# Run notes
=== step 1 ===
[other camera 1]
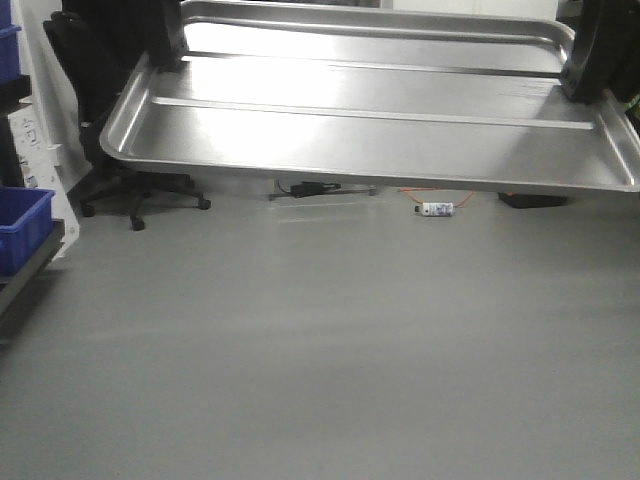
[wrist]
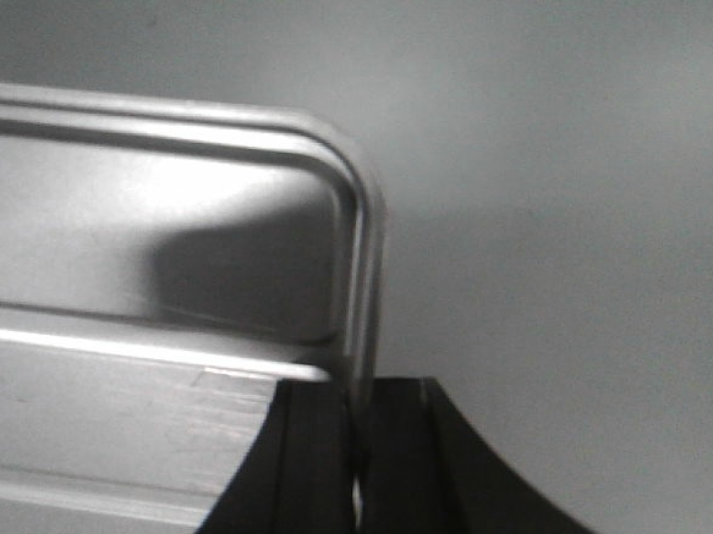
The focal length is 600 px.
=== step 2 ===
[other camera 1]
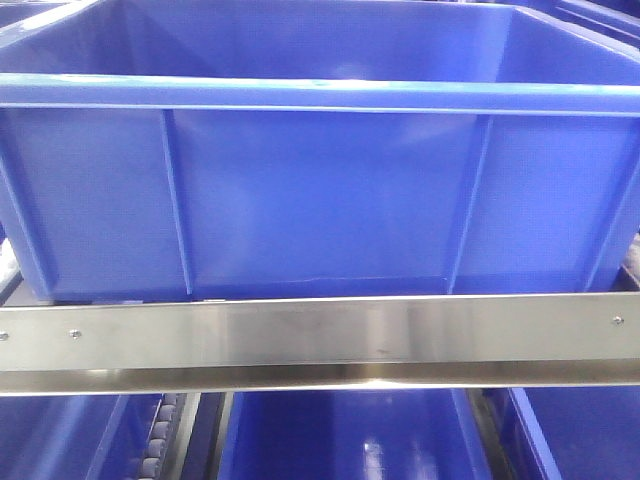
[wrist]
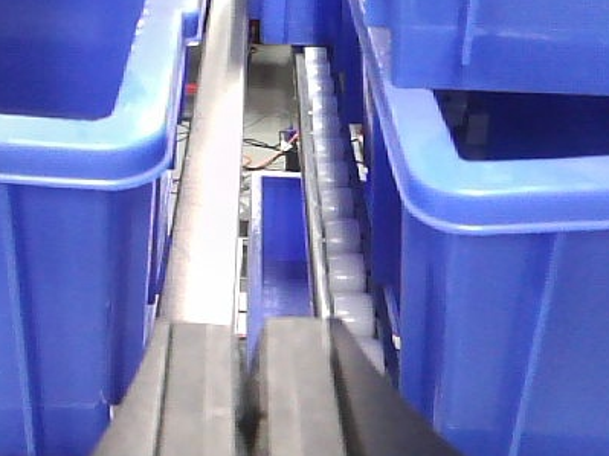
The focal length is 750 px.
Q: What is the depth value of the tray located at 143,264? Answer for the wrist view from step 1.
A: 130 mm
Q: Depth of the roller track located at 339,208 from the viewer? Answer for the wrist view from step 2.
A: 563 mm
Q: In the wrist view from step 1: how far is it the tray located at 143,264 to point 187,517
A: 62 mm
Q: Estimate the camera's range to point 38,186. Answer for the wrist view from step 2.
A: 229 mm
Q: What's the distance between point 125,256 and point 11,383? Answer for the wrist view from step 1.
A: 43 mm
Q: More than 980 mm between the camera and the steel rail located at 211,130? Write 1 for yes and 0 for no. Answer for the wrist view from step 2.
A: 0
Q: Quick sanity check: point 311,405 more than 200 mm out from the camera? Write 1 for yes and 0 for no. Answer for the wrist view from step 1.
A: 0
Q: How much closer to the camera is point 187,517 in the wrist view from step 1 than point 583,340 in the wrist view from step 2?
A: 135 mm
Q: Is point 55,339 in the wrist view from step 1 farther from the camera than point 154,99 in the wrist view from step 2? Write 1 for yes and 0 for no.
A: 0
